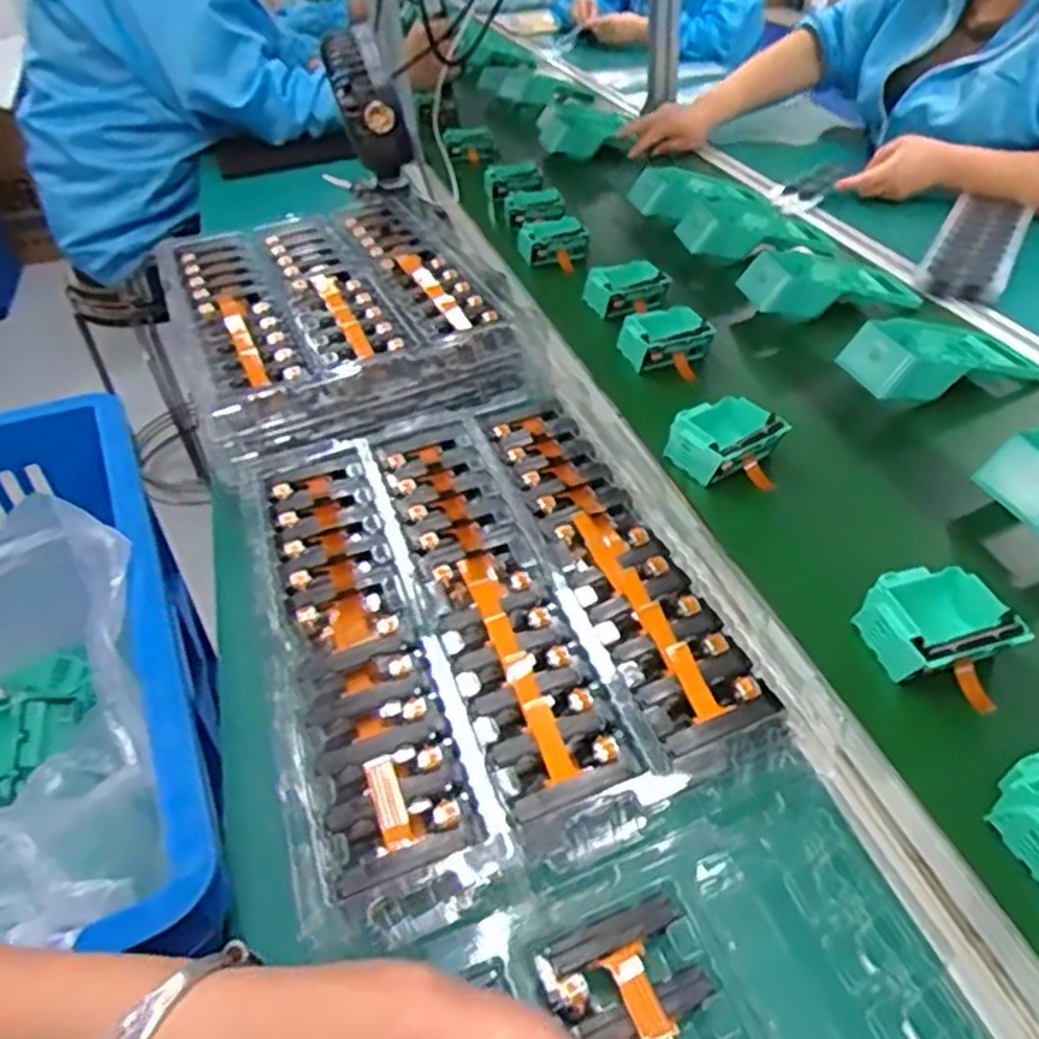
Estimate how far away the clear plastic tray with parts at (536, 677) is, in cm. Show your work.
Endpoints: (225, 755), (670, 555)
Physical size ≈ 30.8 cm
Apparent size = √((670 − 225)² + (755 − 555)²) = 488 px
Focal length ≈ 800 px
Distance = focal length × physical size / apparent size = 800 × 30.8 / 488 = 50.5 cm
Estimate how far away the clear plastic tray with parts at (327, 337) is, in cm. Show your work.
Endpoints: (191, 400), (515, 306)
Physical size ≈ 30.2 cm
Apparent size = √((515 − 191)² + (400 − 306)²) = 337 px
Distance = focal length × physical size / apparent size = 800 × 30.2 / 337 = 71.7 cm
